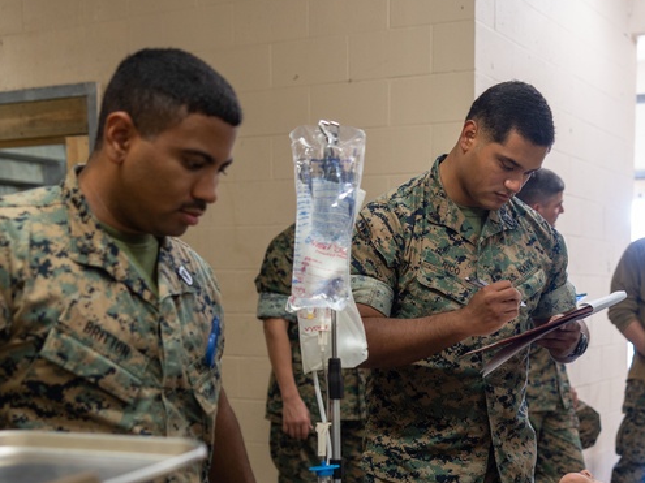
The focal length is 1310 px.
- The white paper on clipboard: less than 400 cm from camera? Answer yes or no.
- Yes.
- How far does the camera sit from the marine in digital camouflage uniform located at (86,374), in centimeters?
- Around 176 cm.
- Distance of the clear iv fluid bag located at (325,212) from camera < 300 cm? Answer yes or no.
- Yes.
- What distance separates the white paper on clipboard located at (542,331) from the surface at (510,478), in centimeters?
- Around 35 cm.
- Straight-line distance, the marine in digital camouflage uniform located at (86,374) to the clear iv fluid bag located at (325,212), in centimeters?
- Around 63 cm.
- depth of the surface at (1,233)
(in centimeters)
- Around 173 cm.
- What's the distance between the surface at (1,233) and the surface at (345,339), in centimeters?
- Around 70 cm.
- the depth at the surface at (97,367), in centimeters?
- Around 176 cm.
